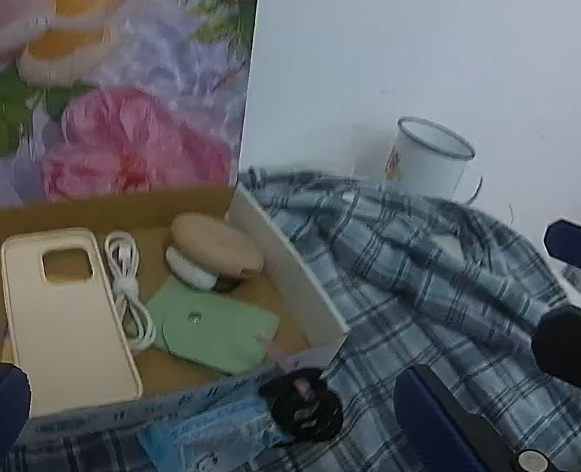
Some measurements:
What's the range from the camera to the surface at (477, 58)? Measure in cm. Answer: 60.2 cm.
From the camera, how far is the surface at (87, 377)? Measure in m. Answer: 0.227 m.
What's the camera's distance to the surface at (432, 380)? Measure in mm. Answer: 102 mm.
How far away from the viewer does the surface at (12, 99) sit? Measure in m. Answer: 0.300 m.
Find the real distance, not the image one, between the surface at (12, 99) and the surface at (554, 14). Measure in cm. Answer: 85.3 cm.
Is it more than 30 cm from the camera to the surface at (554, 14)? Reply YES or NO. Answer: YES.
